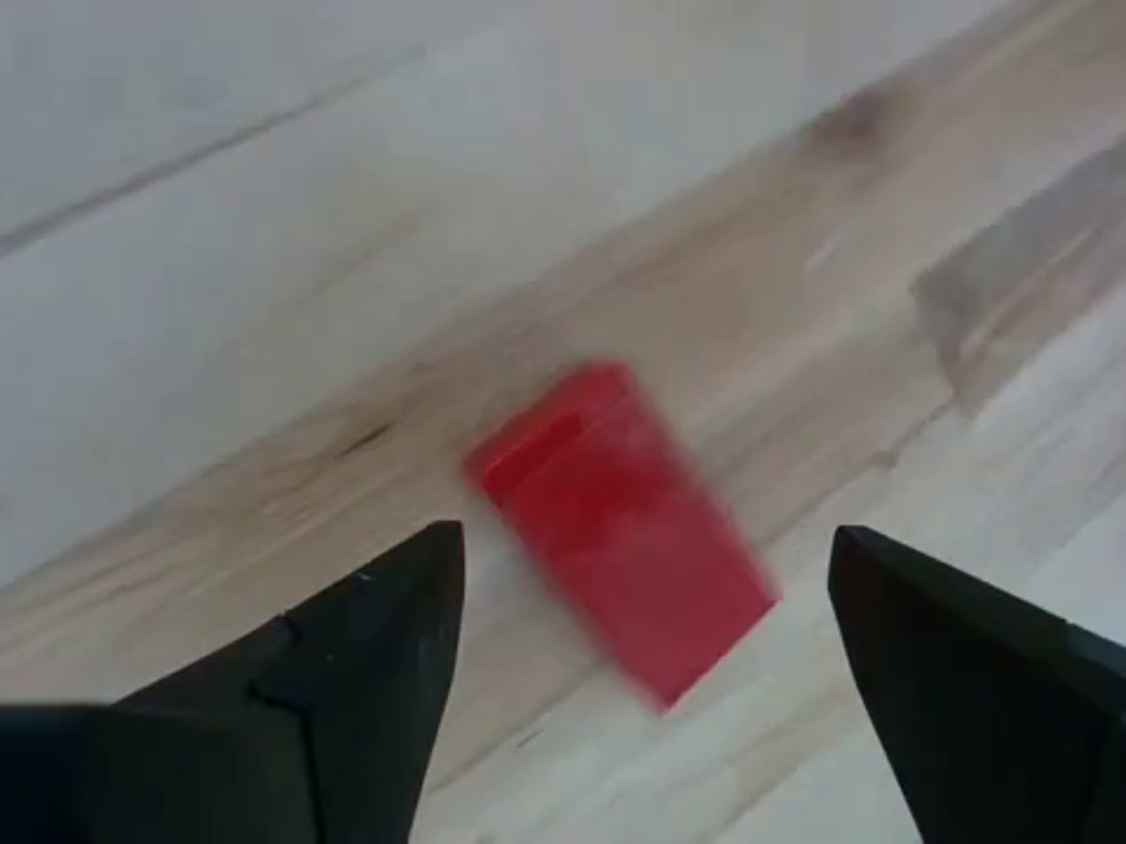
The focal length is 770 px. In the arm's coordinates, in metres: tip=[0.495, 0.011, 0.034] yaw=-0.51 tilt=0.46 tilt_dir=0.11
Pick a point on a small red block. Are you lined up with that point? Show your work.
Small red block: at (620, 528)
Spot straight below the gripper: (563, 505)
Gap right in the picture: about 0.011 m
Gap up in the picture: about -0.006 m
Picture right, in the arm's axes = (cos(yaw), sin(yaw)) = (cos(-0.51), sin(-0.51)) = (0.873, -0.488)
Picture up, in the arm's axes = (-sin(yaw), cos(yaw)) = (0.488, 0.873)
Move = gap right * picture right + gap up * picture up = 0.011 * (0.873, -0.488) + (-0.006) * (0.488, 0.873) = (0.007, -0.011) m
Goal = tip + move = (0.495, 0.011) + (0.007, -0.011) = (0.502, 0.000) m
Distance to move = sqrt(0.007^2 + (-0.011)^2) = 0.013 m
Lined up (within 0.02 m)? 0.013 < 0.02, so yes
